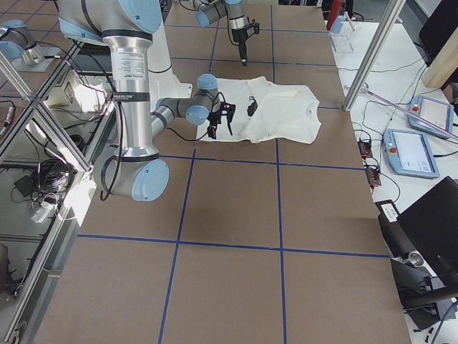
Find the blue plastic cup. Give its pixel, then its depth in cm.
(335, 28), 197.5 cm
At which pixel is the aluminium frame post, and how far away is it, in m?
(392, 11), 1.016 m
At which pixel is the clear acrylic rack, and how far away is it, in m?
(343, 41), 1.976 m
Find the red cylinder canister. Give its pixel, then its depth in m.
(335, 10), 2.009 m
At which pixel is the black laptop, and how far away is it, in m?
(429, 227), 0.880 m
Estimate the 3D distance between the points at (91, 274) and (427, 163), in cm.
158.9
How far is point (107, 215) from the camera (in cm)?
108.3
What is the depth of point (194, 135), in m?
1.339
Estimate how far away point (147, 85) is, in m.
0.661
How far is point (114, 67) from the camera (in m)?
0.632
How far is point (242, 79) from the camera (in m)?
1.582
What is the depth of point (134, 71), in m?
0.629
